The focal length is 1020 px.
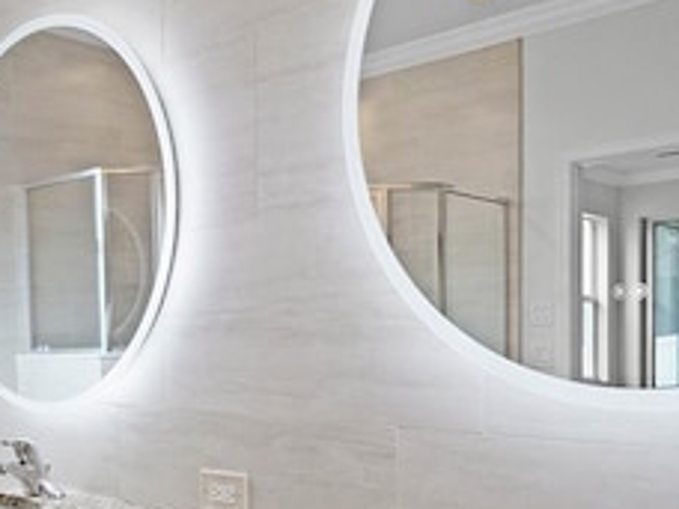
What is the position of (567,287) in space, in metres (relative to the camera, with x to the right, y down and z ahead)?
(0.31, 0.05, 1.46)

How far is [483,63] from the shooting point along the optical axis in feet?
5.17

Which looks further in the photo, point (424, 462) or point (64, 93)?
point (64, 93)

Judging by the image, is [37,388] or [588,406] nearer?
[588,406]

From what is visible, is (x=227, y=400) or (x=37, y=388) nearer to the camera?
(x=227, y=400)

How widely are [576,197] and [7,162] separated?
1.56m

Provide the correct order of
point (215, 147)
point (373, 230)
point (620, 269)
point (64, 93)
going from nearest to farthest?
point (620, 269)
point (373, 230)
point (215, 147)
point (64, 93)

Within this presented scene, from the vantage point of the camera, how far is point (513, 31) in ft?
5.10

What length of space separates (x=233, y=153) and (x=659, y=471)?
38.1 inches

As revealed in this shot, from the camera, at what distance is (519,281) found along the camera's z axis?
1.50m

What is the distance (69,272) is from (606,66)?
132 cm

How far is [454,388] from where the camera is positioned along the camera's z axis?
1.57 meters

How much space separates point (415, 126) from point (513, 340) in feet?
1.24

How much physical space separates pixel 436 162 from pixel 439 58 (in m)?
0.16

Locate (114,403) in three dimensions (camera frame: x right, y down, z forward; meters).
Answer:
(-0.49, 0.32, 2.15)

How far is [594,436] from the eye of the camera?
1.42m

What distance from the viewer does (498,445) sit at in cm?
151

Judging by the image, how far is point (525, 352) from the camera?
4.87 ft

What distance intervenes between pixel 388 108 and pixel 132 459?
95cm

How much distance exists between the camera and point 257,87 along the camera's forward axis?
1.89m

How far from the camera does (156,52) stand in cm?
211

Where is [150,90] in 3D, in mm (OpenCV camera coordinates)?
(-395, -337, 2095)

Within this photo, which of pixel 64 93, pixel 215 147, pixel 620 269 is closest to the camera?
pixel 620 269
